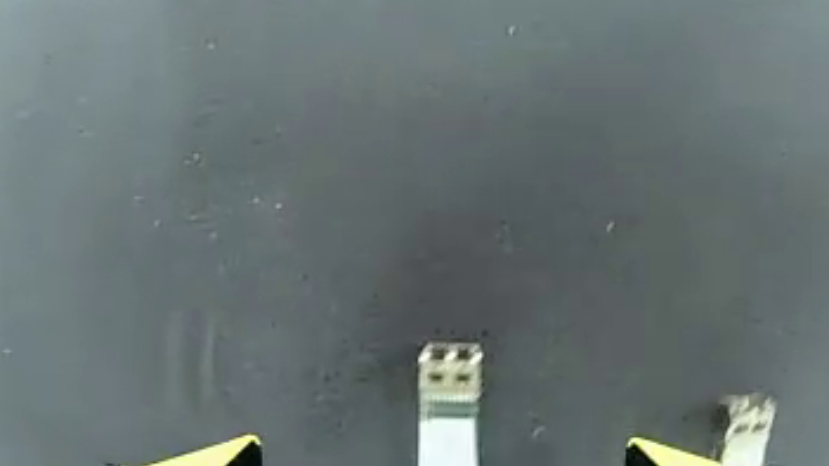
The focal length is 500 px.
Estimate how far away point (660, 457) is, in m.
0.09
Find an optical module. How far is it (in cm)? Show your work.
Position in the image: (449, 450)
Edge pixels: (419, 448), (478, 450)
Size in the image = sqrt((478 - 419)^2 + (450 - 448)^2) = 59 px
True size: about 1.5 cm
Distance = focal length * true size / size in the image = 500 * 1.5 / 59 = 12.7 cm
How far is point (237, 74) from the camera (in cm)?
13.6
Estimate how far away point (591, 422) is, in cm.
12.3
